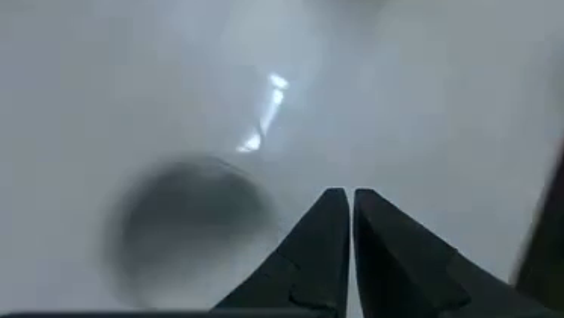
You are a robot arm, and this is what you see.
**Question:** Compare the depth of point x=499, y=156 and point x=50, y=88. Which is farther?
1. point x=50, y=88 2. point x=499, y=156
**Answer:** 2

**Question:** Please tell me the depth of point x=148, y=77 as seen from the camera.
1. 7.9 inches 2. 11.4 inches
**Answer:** 2

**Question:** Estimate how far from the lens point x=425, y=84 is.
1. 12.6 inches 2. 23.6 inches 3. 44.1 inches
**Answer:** 1

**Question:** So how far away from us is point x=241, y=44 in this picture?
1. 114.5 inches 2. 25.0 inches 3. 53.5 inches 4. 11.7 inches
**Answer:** 4

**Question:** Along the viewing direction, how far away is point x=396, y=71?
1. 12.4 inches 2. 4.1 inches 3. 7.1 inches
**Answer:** 1

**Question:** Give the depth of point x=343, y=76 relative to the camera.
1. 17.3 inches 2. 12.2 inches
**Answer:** 2

